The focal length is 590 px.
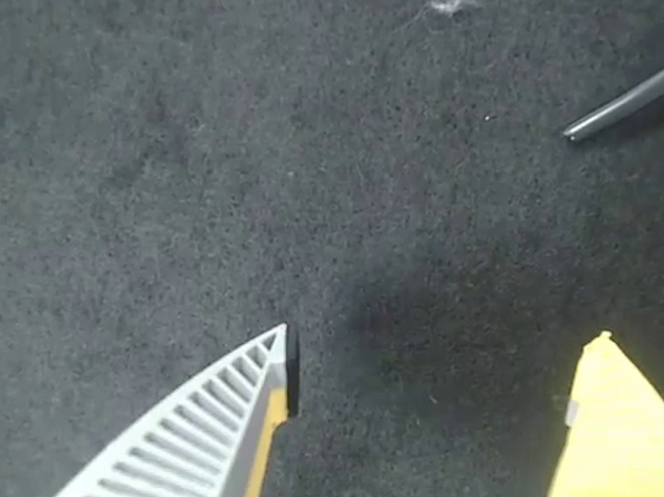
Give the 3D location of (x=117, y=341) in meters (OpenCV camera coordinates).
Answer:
(-0.055, 0.024, 0.150)

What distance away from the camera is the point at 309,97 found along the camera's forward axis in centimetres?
14.1

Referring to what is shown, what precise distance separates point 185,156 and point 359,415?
7.7 cm

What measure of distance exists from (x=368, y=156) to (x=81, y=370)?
0.09 metres

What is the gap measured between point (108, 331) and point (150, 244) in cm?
2.5

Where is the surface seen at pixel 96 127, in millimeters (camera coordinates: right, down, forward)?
(-58, -30, 146)

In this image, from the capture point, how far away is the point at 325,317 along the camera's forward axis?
0.473 feet

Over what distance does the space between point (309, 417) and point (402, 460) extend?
0.081 ft

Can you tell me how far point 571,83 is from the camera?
5.32 inches

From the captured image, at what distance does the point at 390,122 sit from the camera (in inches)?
5.48

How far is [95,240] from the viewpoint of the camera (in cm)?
14.8

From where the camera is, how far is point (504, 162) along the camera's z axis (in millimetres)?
138

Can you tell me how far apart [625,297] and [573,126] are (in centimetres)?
4.1

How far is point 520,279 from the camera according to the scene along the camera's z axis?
0.14 meters

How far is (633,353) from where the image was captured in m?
0.14

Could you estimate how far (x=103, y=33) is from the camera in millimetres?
144

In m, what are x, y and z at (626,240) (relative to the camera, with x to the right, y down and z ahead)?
(0.067, -0.002, 0.137)

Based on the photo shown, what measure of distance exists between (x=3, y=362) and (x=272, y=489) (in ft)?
0.25
